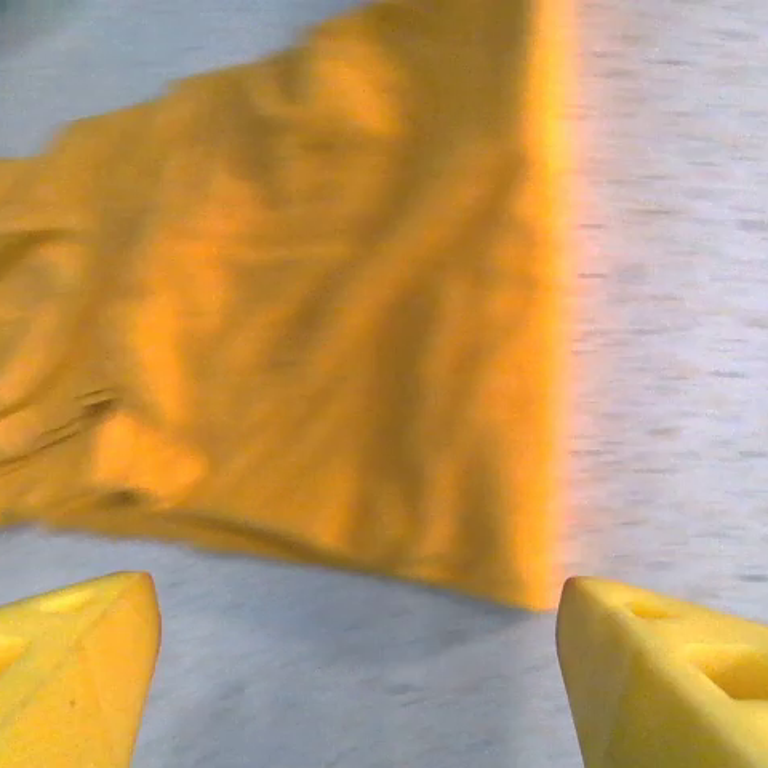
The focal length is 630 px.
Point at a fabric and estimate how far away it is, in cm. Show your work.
Location: (263, 327)
Endpoints: (226, 551), (295, 47)
Apparent span = sqrt((295 - 226)**2 + (551 - 47)**2) = 509 px
Physical span ~ 23.3 cm
Depth = focal length * physical span / apparent span = 630 * 23.3 / 509 = 28.8 cm
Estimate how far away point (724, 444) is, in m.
0.183
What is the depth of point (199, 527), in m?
0.286
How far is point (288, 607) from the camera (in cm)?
25.9
